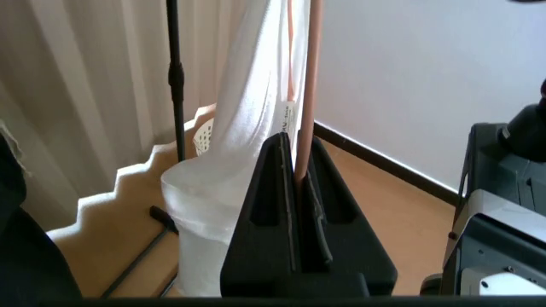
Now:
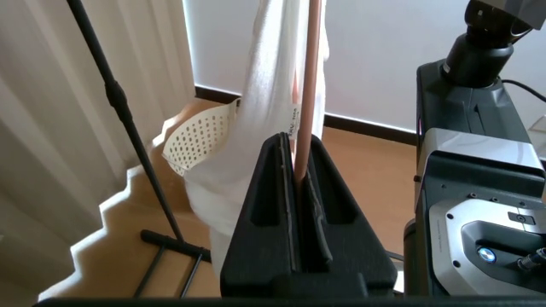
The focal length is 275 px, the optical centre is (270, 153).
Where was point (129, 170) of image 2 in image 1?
[155, 146]
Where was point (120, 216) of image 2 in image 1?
[134, 185]
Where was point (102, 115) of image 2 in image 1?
[147, 87]
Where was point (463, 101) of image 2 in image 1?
[517, 171]
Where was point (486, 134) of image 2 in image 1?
[536, 210]
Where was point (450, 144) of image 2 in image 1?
[495, 210]
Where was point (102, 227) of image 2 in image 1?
[113, 190]
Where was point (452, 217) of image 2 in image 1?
[487, 286]
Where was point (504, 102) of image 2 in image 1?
out of view
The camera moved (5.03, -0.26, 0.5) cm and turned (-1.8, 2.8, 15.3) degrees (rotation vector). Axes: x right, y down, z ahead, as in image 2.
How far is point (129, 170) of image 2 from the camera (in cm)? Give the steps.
Same point in image 1: (155, 146)
Lens distortion: small
Corrected for the turn = (155, 146) rotated by (1.8, -2.8, -15.3) degrees = (140, 170)
Shift in x = 140 - 129 = 11 px
Pixels from centre = 140 - 270 = -130 px
Depth = (focal length × move right - pixels from centre × move ahead) / shift = (275 × 5.03 - (-130) × 0.5) / 11 = (1383.25 - (-65)) / 11 = 1448.25 / 11 = 131.7 cm
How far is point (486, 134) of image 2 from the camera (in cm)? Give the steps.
Same point in image 1: (536, 210)
Lens distortion: too large to triangulate
Estimated depth ≈ 41.4 cm
